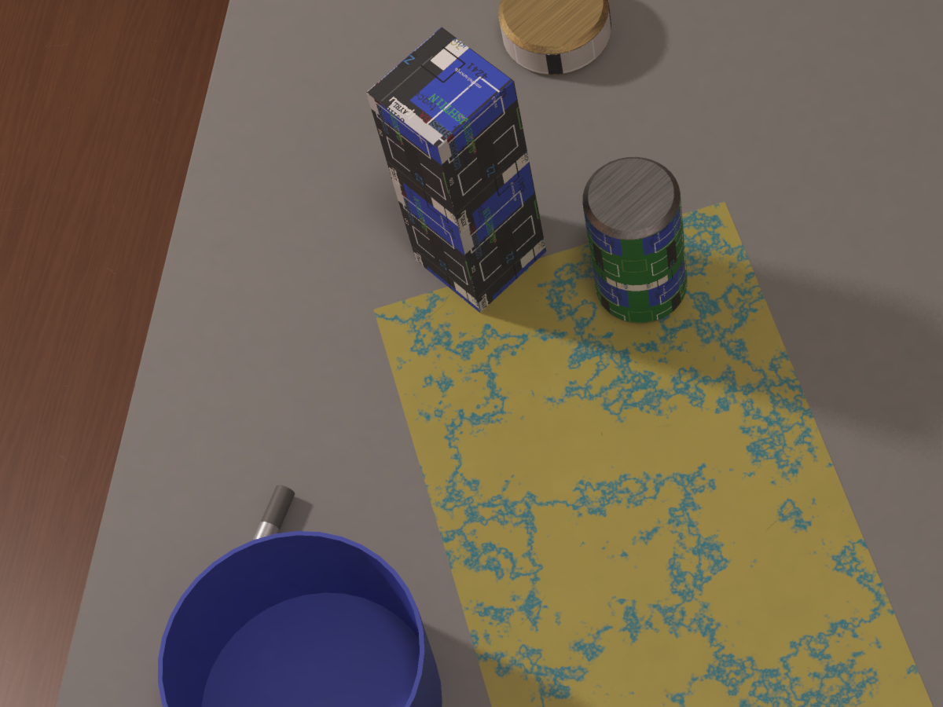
Q1. Is pixel 269,543 less than 2 metres from the camera?
A1. yes

Q2. depth of the can seen at 636,239
A2. Estimated at 1.40 metres.

Q3. Please report the distance between the lens and the box seen at 460,167.
A3. Estimated at 1.38 metres.

Q4. How far from the camera would you say the battery seen at 275,512 is?
A4. Somewhere near 1.46 metres.

Q5. What's the depth of pixel 871,488 in this frame?
A5. About 1.42 metres.

Q6. Estimate depth: pixel 721,524.
A6. Roughly 1.42 metres.

Q7. What depth does the camera see pixel 791,89 at?
A7. 1.59 metres, roughly.

